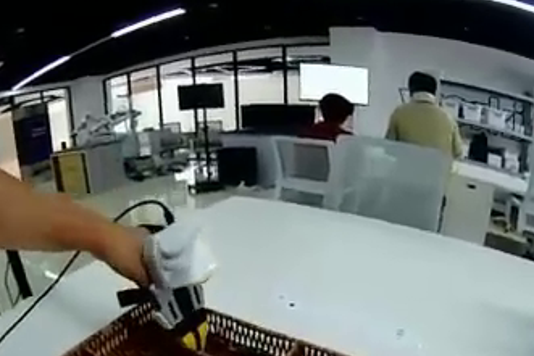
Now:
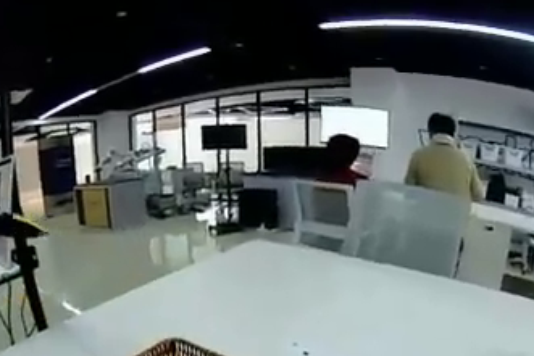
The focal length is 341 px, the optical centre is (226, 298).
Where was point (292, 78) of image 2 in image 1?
[269, 37]
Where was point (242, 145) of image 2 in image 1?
[220, 104]
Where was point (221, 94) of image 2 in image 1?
[197, 54]
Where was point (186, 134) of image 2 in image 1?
[162, 95]
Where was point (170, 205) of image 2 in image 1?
[148, 166]
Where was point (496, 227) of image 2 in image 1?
[478, 186]
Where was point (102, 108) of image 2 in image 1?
[76, 75]
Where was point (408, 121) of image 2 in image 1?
[389, 79]
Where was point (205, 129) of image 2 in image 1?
[181, 89]
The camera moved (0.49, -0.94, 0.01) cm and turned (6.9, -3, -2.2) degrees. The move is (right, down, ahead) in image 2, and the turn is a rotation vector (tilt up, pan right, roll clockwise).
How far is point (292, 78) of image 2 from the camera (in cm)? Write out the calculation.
Match in image 1: (269, 37)
Lens distortion: too large to triangulate
Depth ≈ 505.6 cm
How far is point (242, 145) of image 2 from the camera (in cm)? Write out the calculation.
Match in image 1: (220, 104)
Lens distortion: too large to triangulate
Depth ≈ 417.2 cm
